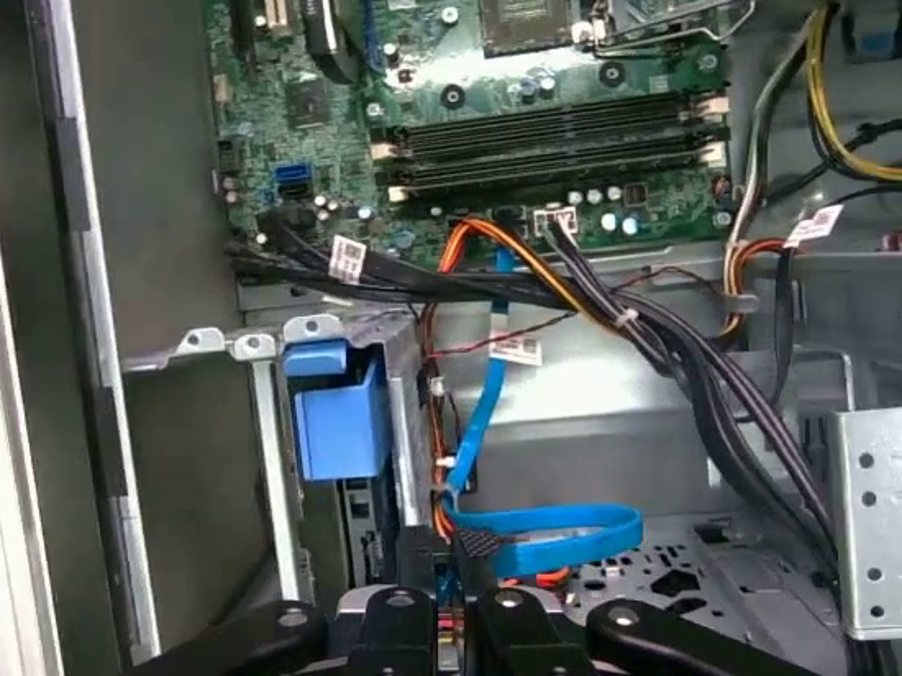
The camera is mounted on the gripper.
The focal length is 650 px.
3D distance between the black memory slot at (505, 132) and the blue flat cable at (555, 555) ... 200 mm
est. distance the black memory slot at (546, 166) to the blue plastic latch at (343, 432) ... 176 mm
